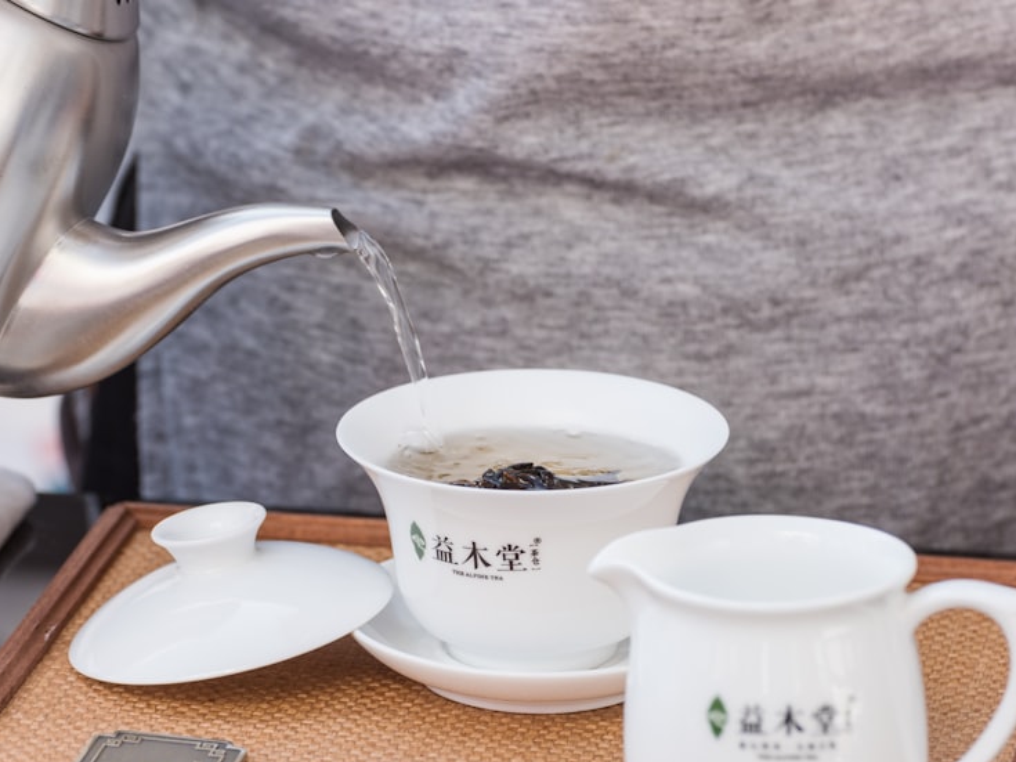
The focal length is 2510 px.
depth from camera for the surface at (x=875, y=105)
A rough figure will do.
Approximately 0.87 m
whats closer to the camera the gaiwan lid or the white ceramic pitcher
The white ceramic pitcher
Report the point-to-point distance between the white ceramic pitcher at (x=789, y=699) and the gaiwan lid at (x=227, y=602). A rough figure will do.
Approximately 0.19 m
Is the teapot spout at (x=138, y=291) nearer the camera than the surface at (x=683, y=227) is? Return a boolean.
True
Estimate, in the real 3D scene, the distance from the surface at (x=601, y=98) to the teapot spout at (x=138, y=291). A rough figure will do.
Approximately 0.23 m
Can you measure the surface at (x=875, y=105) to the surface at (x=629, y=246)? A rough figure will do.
Approximately 0.10 m
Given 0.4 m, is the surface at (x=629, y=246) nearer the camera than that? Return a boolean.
False
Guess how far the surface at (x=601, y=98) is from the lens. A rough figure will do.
Approximately 0.88 m
